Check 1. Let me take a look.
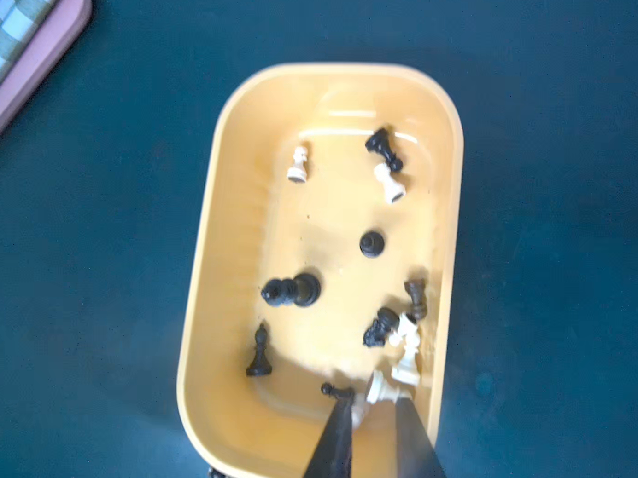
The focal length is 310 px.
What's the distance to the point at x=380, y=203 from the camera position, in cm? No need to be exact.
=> roughly 25 cm
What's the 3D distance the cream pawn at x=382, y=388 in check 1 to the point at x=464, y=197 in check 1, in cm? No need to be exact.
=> roughly 15 cm
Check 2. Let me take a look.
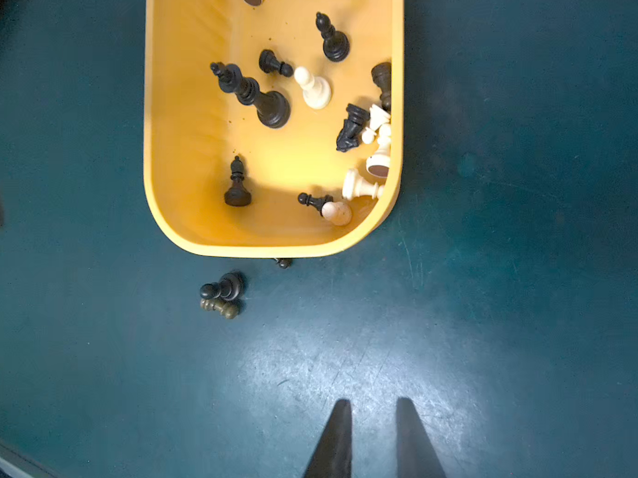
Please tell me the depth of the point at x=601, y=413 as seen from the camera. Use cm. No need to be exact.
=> roughly 17 cm
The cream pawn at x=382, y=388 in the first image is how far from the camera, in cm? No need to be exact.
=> roughly 22 cm
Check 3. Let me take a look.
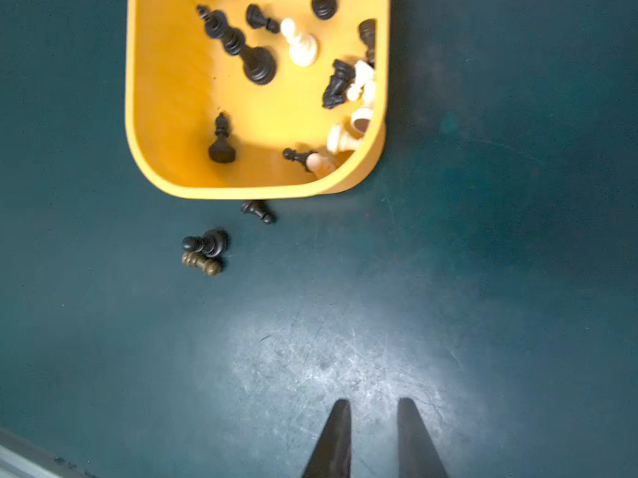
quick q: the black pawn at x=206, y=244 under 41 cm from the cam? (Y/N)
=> Y
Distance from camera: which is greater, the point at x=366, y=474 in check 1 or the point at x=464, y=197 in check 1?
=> the point at x=464, y=197 in check 1
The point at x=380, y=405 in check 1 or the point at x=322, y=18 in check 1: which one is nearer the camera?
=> the point at x=380, y=405 in check 1
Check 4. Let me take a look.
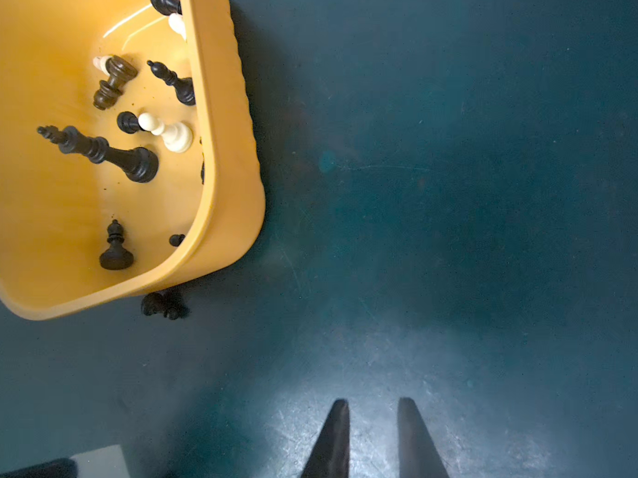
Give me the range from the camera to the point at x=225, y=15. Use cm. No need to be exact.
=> roughly 23 cm
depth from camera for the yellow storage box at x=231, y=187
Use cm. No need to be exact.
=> roughly 18 cm
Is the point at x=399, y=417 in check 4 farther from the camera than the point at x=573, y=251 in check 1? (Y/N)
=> N
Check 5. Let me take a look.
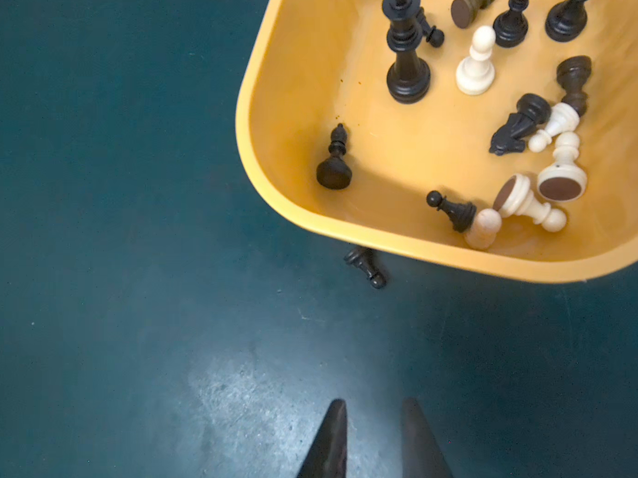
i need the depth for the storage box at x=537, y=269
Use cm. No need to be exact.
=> roughly 9 cm
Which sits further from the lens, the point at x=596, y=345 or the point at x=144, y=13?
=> the point at x=144, y=13
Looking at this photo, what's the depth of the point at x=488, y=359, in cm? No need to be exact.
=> roughly 15 cm
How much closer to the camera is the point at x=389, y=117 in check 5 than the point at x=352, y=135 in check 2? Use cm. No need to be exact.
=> 4 cm
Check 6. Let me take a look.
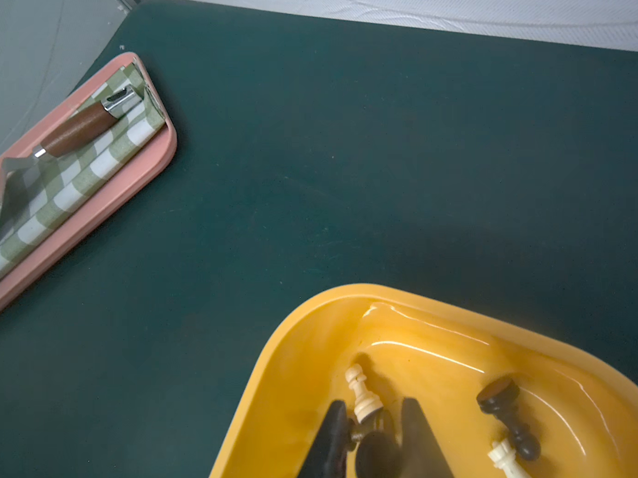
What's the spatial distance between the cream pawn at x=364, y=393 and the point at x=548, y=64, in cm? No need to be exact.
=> roughly 26 cm
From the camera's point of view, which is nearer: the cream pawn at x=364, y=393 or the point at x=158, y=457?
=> the cream pawn at x=364, y=393
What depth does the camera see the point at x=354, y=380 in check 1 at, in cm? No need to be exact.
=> roughly 24 cm
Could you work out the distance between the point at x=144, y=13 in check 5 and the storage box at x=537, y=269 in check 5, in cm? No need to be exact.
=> roughly 32 cm
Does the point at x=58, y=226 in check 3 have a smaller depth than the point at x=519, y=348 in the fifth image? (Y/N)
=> N
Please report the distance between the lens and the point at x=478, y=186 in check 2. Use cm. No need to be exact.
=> roughly 20 cm
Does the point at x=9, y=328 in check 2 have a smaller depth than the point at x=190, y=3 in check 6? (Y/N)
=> Y
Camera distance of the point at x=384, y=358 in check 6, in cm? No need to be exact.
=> roughly 18 cm
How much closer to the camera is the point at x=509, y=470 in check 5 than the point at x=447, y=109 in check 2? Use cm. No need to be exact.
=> 8 cm
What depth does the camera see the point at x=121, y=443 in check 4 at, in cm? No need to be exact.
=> roughly 25 cm
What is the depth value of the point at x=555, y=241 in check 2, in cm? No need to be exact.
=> roughly 18 cm
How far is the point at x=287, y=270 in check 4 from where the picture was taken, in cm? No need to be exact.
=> roughly 22 cm
